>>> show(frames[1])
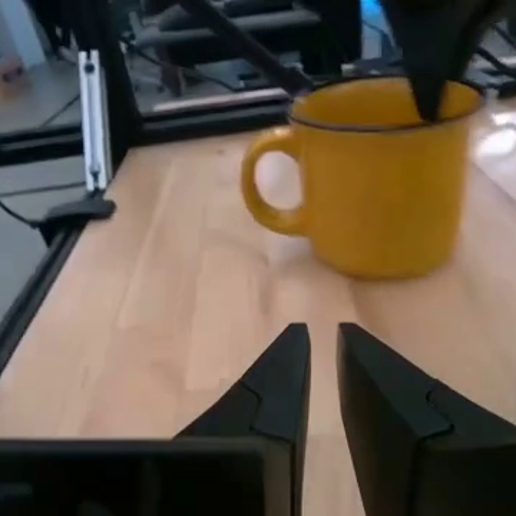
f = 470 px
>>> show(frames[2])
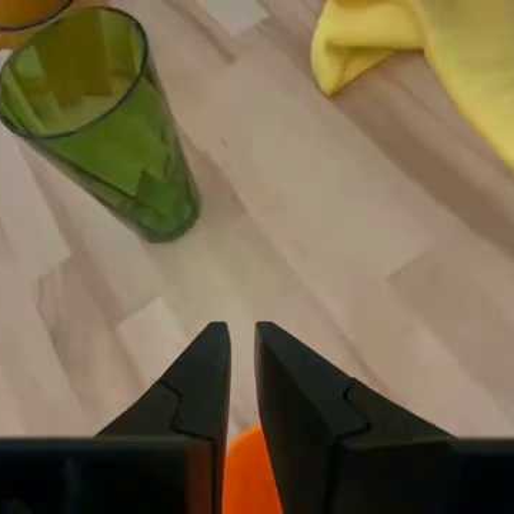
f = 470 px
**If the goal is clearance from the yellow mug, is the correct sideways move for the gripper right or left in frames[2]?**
Right

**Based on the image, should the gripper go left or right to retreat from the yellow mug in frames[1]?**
Left

